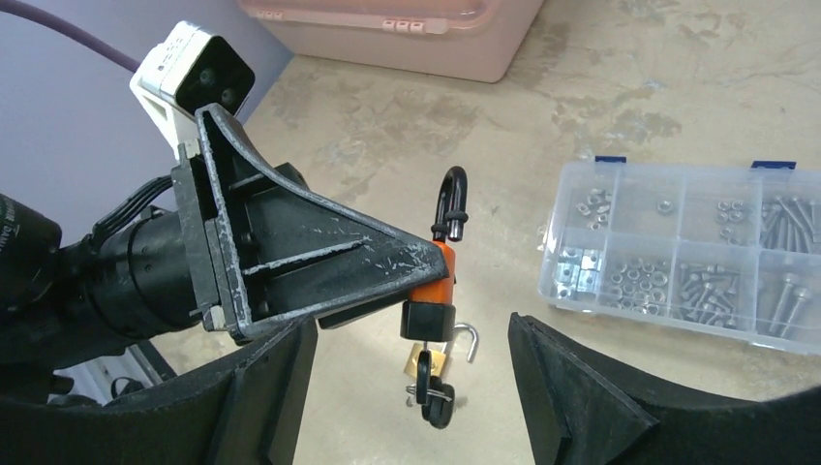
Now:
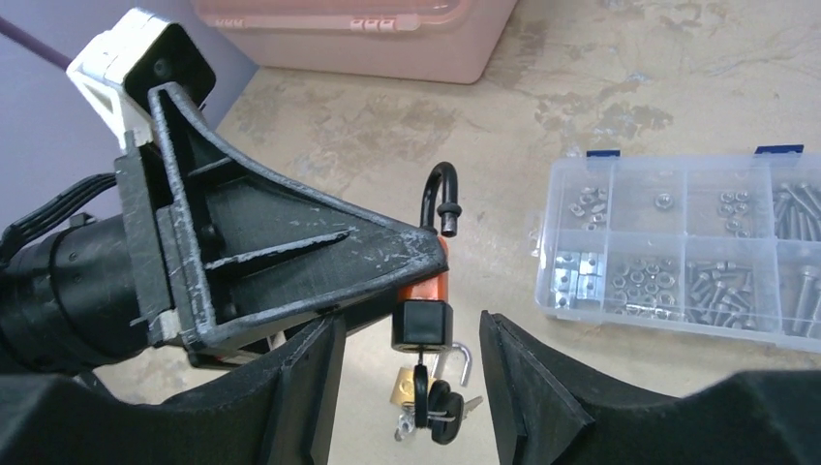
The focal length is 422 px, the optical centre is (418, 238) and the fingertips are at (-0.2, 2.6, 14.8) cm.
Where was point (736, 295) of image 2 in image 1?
[721, 296]
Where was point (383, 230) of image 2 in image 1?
[393, 240]
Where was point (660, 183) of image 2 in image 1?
[662, 189]
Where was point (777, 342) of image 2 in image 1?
[752, 340]
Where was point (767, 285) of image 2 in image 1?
[749, 289]
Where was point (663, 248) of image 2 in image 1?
[659, 250]
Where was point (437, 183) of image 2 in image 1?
[449, 187]
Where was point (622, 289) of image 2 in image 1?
[618, 284]
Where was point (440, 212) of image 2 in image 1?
[449, 218]
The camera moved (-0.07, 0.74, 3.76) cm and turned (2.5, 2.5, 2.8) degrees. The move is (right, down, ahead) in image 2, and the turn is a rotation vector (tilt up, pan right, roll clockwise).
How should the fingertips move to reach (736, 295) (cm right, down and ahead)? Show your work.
Same point in image 1: (721, 296)
Lens distortion: small
With the camera's turn undone = (721, 296) rotated by (-2.5, -2.5, -2.8) degrees = (698, 299)
Disparity in x = 698 − 736 = -38 px
Pixels from centre = 698 − 418 = 280 px
Depth = (focal length × move right − pixels from centre × move ahead) ÷ disparity = (422 × (-0.07) − 280 × 3.76) ÷ (-38) = (-29.54 − 1052.8) ÷ (-38) = -1082.34 ÷ (-38) = 28.5 cm
Right of the camera ≈ 21.8 cm
Down from the camera ≈ 3.9 cm
Offset = (right, down, depth) − fingertips = (21.8, 3.9, 28.5) − (-0.2, 2.6, 14.8) = (22.0, 1.3, 13.7) cm
Between the fingers? no
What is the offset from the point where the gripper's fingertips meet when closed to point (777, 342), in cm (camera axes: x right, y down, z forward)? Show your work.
Same point in image 1: (752, 340)
Lens distortion: small
With the camera's turn undone = (752, 340) rotated by (-2.5, -2.5, -2.8) degrees = (731, 340)
Disparity in x = 731 − 777 = -46 px
Pixels from centre = 731 − 418 = 313 px
Depth = (focal length × move right − pixels from centre × move ahead) ÷ disparity = (422 × (-0.07) − 313 × 3.76) ÷ (-46) = (-29.54 − 1176.88) ÷ (-46) = -1206.42 ÷ (-46) = 26.2 cm
Right of the camera ≈ 22.7 cm
Down from the camera ≈ 6.6 cm
Offset = (right, down, depth) − fingertips = (22.7, 6.6, 26.2) − (-0.2, 2.6, 14.8) = (22.9, 4.0, 11.4) cm
Between the fingers? no
